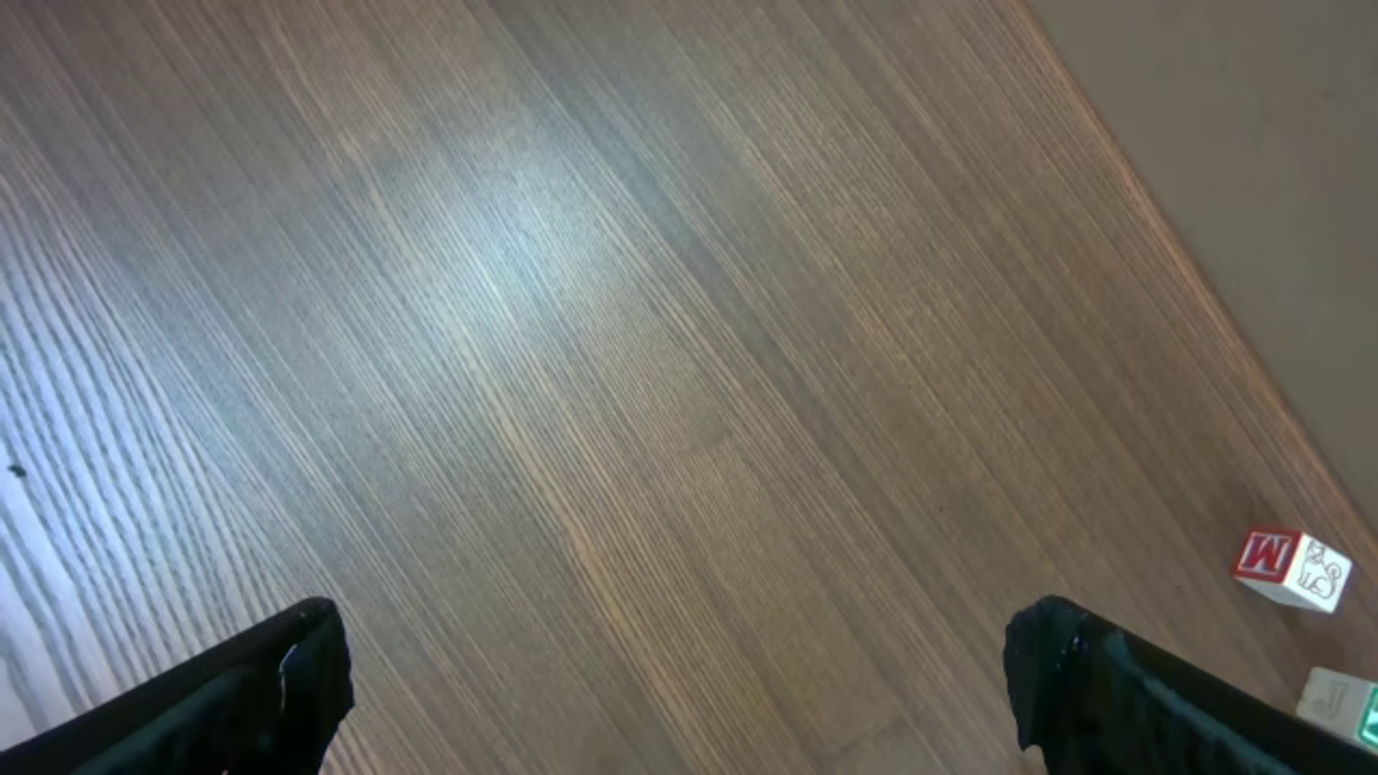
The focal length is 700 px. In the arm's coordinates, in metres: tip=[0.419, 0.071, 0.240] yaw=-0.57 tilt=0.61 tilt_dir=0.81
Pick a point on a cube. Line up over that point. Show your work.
Cube: pixel (1288, 567)
Where the gripper would land: (622, 532)
Offset right in the image ≈ 0.332 m
Offset up in the image ≈ -0.016 m
Image right, in the arm's axes = (cos(yaw), sin(yaw)) = (cos(-0.57), sin(-0.57)) = (0.842, -0.540)
Image up, in the arm's axes = (-sin(yaw), cos(yaw)) = (0.540, 0.842)
Move = offset right * image right + offset up * image up = 0.332 * (0.842, -0.540) + (-0.016) * (0.540, 0.842) = (0.271, -0.193) m
Goal = tip + move = (0.419, 0.071) + (0.271, -0.193) = (0.690, -0.122) m
Distance to move = sqrt(0.271^2 + (-0.193)^2) = 0.333 m
Lined up before moving (within 0.02 m)? 0.333 >= 0.02, so no
